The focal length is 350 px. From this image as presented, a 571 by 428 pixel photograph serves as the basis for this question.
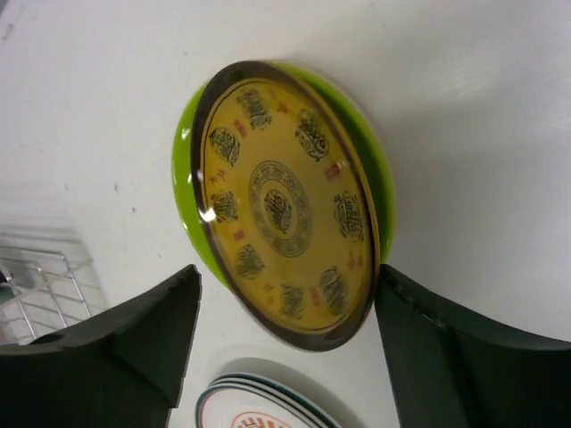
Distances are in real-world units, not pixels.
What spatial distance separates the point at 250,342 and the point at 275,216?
0.145 meters

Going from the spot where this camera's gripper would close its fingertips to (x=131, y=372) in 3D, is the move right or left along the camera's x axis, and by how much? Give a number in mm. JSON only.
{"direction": "left", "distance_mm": 36}

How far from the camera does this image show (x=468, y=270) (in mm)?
174

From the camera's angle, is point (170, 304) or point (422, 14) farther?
point (422, 14)

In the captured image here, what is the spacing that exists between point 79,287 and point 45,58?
263mm

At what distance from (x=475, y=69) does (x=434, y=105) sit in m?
0.021

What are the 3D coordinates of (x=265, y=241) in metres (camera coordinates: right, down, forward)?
(-0.014, 0.014, 0.200)

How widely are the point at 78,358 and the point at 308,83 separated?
133mm

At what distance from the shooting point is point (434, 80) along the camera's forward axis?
15.3 cm

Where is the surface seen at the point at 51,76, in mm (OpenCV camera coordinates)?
(-210, -124, 306)

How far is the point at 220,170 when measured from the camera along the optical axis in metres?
0.204

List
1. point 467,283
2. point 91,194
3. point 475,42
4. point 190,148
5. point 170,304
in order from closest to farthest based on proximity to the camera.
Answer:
point 170,304 → point 475,42 → point 467,283 → point 190,148 → point 91,194

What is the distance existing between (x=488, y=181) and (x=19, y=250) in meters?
0.582

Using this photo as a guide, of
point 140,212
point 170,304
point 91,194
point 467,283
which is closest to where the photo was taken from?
point 170,304

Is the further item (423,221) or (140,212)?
(140,212)

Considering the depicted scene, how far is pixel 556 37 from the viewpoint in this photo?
128 mm

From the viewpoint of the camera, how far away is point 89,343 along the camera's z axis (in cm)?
6.9

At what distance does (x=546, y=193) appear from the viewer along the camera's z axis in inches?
5.75

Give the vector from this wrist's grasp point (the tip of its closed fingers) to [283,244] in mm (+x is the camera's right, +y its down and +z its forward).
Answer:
(-2, -8, 43)

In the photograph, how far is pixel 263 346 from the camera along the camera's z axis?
28.1 centimetres

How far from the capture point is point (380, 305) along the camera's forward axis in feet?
0.444

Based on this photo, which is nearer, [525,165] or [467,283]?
[525,165]

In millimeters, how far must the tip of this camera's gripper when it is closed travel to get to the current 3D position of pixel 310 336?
57

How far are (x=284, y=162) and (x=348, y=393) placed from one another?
176mm

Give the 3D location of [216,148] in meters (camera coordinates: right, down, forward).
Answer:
(-0.042, -0.039, 0.199)

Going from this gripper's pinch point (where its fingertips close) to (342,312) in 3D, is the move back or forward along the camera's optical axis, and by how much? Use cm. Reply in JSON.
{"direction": "forward", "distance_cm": 2.0}

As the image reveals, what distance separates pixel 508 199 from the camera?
0.506ft
